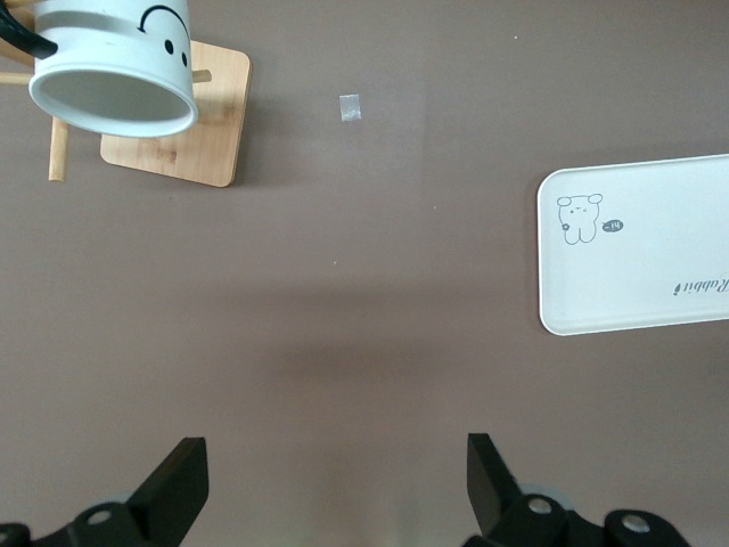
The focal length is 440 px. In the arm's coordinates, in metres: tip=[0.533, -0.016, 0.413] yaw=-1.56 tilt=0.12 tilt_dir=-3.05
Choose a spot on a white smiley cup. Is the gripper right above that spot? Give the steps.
White smiley cup: pixel (112, 63)
Where the gripper would land: (356, 259)
Offset right in the image ≈ -0.130 m
Offset up in the image ≈ 0.167 m
Image right, in the arm's axes = (cos(yaw), sin(yaw)) = (cos(-1.56), sin(-1.56)) = (0.011, -1.000)
Image up, in the arm's axes = (-sin(yaw), cos(yaw)) = (1.000, 0.011)
Move = offset right × image right + offset up × image up = -0.130 × (0.011, -1.000) + 0.167 × (1.000, 0.011) = (0.166, 0.132) m
Target = tip + move = (0.533, -0.016) + (0.166, 0.132) = (0.699, 0.116) m
Length of the move = √(0.166² + 0.132²) = 0.212 m
Lined up (within 0.02 m)? 0.212 ≥ 0.02, so no
